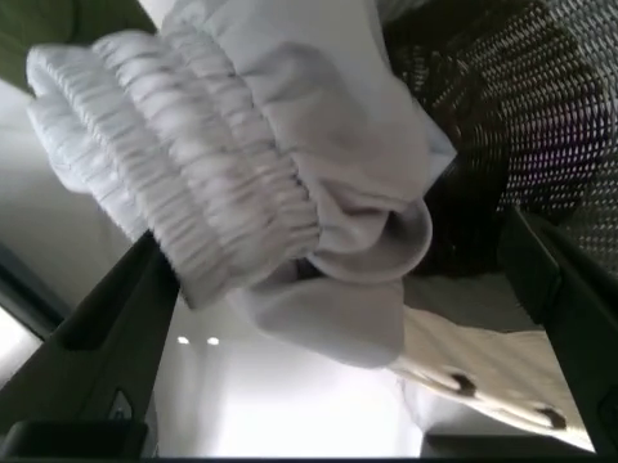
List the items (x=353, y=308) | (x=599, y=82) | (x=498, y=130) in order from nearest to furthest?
(x=353, y=308) → (x=599, y=82) → (x=498, y=130)

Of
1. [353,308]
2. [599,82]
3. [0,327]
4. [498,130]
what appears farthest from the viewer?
[498,130]

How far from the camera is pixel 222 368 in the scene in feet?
1.989

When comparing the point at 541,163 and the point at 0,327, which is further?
the point at 541,163

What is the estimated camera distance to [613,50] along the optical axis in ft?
1.485

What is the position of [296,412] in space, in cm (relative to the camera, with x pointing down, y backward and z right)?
(27.5, -63.1, -1.9)

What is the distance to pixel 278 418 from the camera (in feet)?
2.058

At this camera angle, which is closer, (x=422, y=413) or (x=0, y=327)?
(x=0, y=327)

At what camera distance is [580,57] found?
1.588 ft

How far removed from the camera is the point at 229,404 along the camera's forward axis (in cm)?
61.4

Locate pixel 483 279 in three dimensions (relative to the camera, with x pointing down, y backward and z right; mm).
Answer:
(53, -453, 191)

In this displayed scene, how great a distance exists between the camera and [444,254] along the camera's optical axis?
0.569 metres

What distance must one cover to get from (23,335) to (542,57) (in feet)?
2.046

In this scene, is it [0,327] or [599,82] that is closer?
[0,327]

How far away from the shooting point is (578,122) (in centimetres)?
52.5

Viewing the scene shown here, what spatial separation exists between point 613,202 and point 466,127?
231 millimetres

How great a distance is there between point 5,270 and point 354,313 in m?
0.315

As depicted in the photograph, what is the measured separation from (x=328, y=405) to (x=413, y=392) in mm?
138

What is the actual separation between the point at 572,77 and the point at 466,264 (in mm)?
268

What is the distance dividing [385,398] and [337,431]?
9.0 centimetres

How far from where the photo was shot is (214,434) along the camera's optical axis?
0.616 m

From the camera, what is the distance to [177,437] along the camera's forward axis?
610 millimetres

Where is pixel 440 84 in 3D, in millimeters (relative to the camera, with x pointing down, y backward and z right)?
(-213, -597, 191)
